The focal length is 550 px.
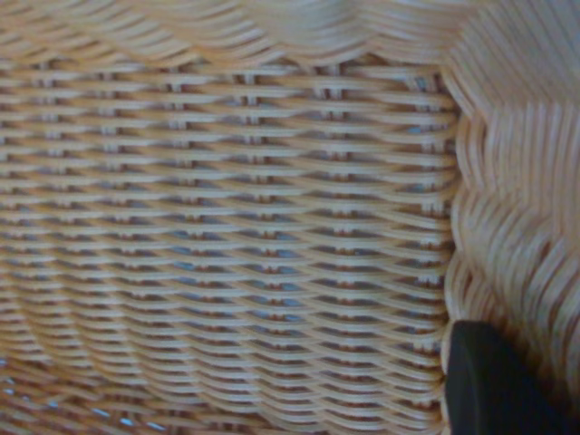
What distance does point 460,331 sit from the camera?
11.9cm

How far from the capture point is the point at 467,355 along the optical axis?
109mm

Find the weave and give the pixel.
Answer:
(227, 226)

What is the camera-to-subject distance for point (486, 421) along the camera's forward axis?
0.086 meters

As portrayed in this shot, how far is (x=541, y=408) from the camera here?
0.302ft
